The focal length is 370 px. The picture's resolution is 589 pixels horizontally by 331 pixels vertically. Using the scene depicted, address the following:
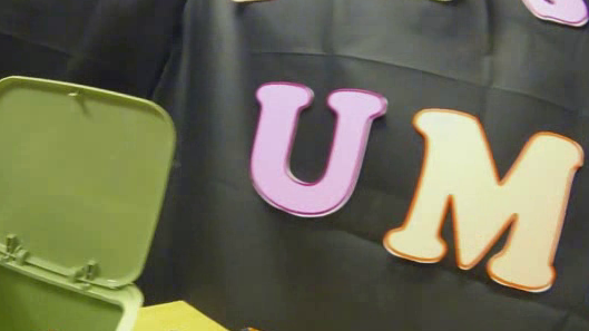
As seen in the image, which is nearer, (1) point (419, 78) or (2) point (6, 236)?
(2) point (6, 236)

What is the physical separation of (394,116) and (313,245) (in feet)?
1.070

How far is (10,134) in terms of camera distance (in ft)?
0.710

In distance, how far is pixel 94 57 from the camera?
0.866m

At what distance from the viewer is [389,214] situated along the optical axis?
0.664 meters

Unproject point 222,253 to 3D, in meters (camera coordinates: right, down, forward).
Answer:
(-0.167, 0.237, 0.848)

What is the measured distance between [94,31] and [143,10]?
0.186m

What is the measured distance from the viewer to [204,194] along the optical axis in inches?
36.10

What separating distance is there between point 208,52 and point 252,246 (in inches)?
24.42

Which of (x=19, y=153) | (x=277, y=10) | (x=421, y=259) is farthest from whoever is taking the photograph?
(x=277, y=10)

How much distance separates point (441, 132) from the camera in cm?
64.1

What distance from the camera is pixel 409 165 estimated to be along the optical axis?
2.177 ft

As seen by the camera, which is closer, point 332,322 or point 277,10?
point 332,322

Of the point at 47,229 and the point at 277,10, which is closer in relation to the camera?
the point at 47,229

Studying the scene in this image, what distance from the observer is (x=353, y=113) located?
0.741 metres

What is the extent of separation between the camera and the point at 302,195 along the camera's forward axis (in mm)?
766

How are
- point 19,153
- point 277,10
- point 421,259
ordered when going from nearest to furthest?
point 19,153 < point 421,259 < point 277,10

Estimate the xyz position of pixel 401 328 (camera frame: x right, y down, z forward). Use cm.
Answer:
(22.5, 31.0, 59.3)

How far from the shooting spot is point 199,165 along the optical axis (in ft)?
3.095

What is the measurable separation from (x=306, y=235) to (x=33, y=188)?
1.888 ft

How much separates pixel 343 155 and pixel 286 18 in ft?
1.396

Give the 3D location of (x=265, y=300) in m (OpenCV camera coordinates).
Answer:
(-0.046, 0.324, 0.751)

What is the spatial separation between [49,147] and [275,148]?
609 mm
